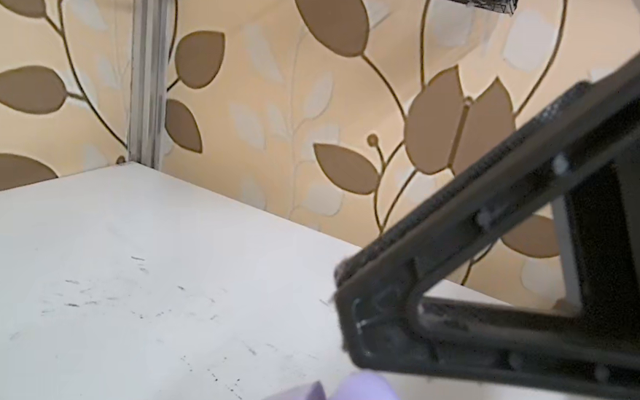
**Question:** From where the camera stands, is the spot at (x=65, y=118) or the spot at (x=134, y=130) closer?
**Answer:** spot at (x=65, y=118)

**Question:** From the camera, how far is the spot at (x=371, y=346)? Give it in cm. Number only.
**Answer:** 9.1

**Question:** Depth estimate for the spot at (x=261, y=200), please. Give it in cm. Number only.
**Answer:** 80.3

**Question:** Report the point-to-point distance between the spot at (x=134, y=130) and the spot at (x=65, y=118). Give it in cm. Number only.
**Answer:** 12.0

